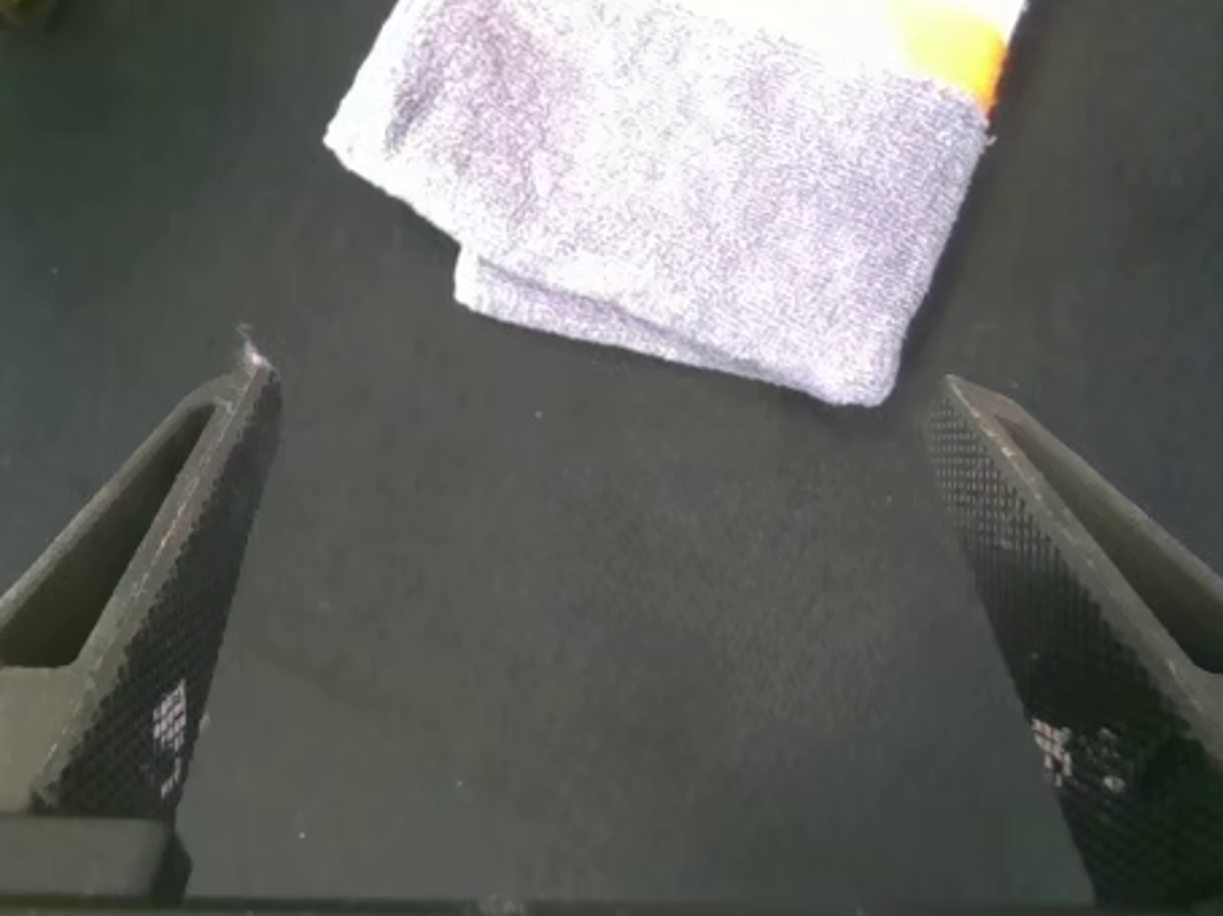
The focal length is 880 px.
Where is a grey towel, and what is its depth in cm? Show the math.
Position in the image: (693, 149)
Edges: (381, 35), (969, 183)
Apparent size = √((969 − 381)² + (183 − 35)²) = 606 px
Actual size ≈ 16.7 cm
Depth = focal length × actual size ÷ apparent size = 880 × 16.7 ÷ 606 = 24.3 cm
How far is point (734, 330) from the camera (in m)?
0.244
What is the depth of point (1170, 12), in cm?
26.6
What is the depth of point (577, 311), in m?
0.274
